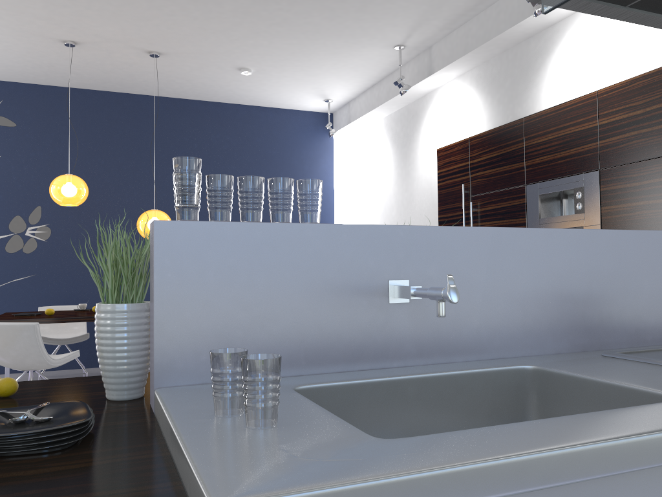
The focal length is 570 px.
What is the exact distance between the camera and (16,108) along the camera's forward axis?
6.93 metres

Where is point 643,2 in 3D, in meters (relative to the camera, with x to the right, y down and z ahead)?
(1.02, -0.80, 1.88)

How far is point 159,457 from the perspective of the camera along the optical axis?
1.00 m

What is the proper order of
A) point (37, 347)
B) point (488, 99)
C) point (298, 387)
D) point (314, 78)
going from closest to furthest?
point (298, 387), point (37, 347), point (488, 99), point (314, 78)

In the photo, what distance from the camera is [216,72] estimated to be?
6682mm

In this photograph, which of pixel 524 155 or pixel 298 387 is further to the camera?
pixel 524 155

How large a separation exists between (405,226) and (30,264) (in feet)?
21.5

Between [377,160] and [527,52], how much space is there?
2.98 meters

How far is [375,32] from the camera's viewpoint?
18.4 ft

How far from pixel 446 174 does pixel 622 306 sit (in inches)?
173

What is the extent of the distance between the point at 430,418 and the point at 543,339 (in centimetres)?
51

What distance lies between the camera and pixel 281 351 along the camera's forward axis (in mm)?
1449

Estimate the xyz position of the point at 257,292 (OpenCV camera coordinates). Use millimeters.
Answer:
(-183, 111, 1432)

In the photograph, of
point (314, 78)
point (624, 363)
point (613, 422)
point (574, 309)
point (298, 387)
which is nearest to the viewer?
point (613, 422)

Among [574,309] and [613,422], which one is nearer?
[613,422]

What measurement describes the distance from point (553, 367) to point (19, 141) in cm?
711

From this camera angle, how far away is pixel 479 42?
5.24 m

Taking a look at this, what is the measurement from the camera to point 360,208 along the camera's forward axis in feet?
27.3

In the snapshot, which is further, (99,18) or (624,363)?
(99,18)

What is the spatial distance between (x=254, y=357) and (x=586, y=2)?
63.2 inches

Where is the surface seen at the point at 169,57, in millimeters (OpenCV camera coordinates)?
(-1750, -2066, 6221)

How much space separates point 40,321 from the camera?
200 inches

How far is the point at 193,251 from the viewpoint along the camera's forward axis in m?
1.38
